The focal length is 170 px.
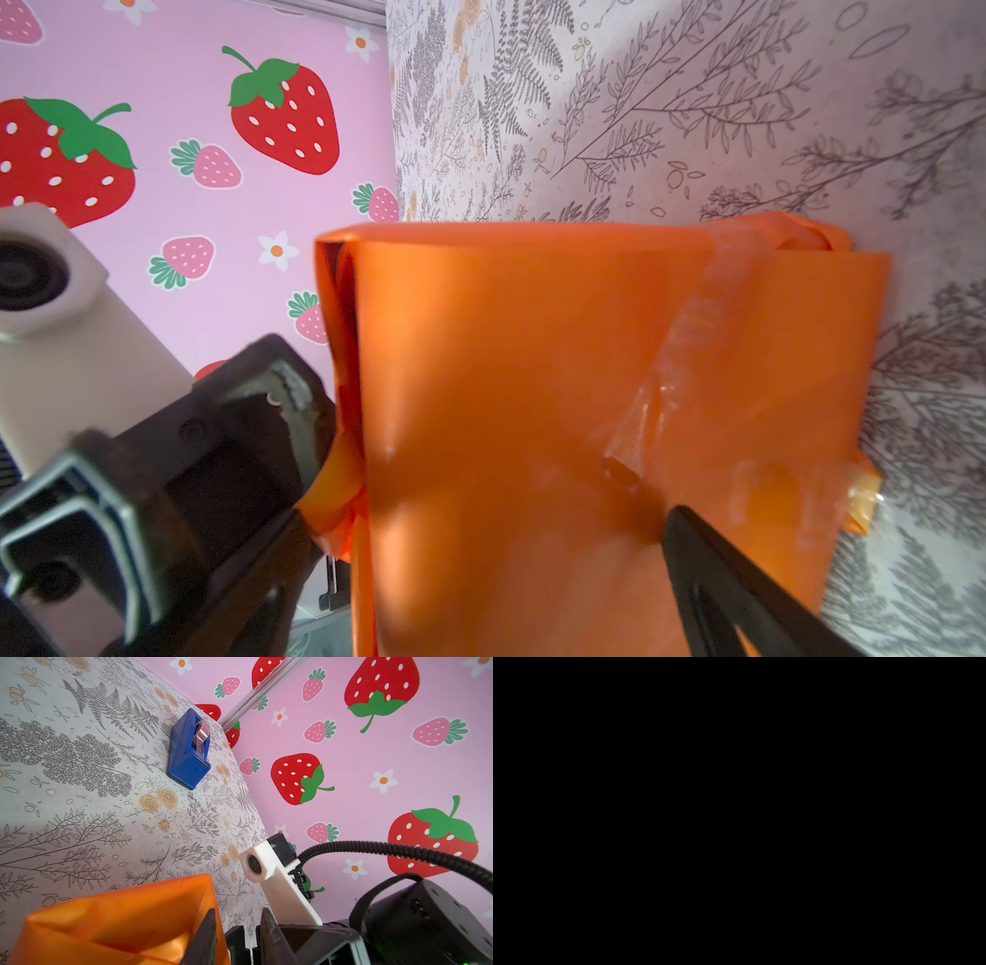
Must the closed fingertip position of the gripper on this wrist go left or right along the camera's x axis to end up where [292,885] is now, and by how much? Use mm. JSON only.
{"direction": "right", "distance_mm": 38}

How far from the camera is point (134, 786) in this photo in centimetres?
25.4

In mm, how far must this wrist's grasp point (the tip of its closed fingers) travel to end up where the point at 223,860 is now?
257

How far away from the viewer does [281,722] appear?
620mm

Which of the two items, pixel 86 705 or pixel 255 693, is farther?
pixel 255 693

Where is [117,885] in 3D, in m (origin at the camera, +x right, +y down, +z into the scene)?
(-0.133, 0.070, 0.188)

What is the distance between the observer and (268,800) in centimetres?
64.8

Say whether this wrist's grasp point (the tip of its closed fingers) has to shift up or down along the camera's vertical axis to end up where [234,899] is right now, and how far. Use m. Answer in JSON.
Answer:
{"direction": "down", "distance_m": 0.096}

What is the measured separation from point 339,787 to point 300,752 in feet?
0.545

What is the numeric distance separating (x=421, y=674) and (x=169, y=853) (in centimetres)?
71.2

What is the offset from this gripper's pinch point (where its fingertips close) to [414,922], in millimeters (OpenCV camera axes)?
(119, 17, 23)

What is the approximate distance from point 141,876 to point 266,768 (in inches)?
21.45

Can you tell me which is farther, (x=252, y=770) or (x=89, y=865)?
(x=252, y=770)

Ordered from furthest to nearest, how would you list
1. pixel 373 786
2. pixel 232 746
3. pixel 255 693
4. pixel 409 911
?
pixel 232 746 > pixel 255 693 > pixel 373 786 > pixel 409 911

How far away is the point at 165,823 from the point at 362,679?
65.0cm

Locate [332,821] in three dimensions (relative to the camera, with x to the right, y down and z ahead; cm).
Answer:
(29.3, 1.4, 54.6)

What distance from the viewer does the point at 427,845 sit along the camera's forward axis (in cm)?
44.3

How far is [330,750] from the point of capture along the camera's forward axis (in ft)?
1.787

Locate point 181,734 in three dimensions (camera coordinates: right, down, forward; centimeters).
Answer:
(-11.8, -15.4, 34.4)

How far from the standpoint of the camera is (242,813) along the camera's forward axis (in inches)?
19.67

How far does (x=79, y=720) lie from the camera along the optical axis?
0.752 feet

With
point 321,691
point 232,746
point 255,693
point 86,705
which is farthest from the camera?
point 232,746

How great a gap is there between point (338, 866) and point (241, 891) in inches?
14.22

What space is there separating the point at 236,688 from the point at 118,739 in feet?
1.616

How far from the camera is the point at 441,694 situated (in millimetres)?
423

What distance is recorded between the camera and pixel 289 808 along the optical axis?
2.006 feet

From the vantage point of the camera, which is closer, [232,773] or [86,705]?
[86,705]
